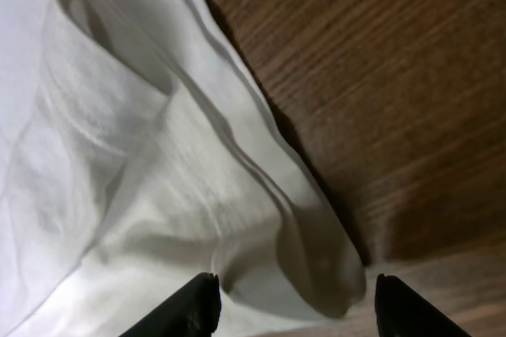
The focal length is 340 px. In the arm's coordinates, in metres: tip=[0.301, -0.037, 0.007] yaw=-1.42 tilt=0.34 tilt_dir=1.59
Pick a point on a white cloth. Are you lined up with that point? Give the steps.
White cloth: at (141, 186)
Where the gripper would land: (313, 257)
Offset right in the image: about -0.069 m
Offset up in the image: about 0.012 m
Image right, in the arm's axes = (cos(yaw), sin(yaw)) = (cos(-1.42), sin(-1.42)) = (0.150, -0.989)
Image up, in the arm's axes = (-sin(yaw), cos(yaw)) = (0.989, 0.150)
Move = offset right * image right + offset up * image up = -0.069 * (0.150, -0.989) + 0.012 * (0.989, 0.150) = (0.002, 0.070) m
New position = tip + move = (0.301, -0.037) + (0.002, 0.070) = (0.303, 0.033) m
Distance to move = sqrt(0.002^2 + 0.070^2) = 0.070 m
Lined up (within 0.02 m)? 0.070 >= 0.02, so no
